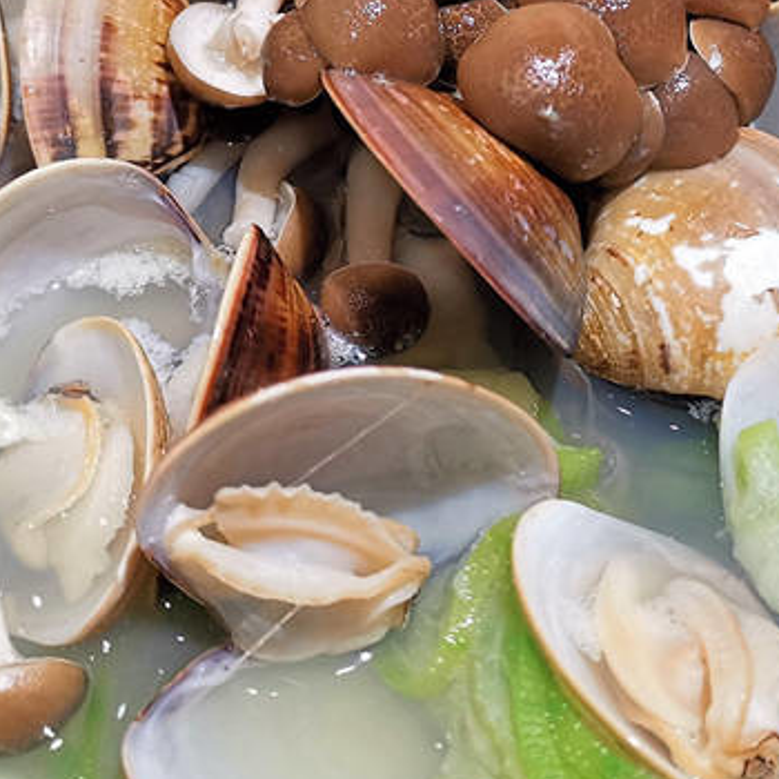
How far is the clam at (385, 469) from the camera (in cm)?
19.2
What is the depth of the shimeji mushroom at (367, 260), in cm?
22.3
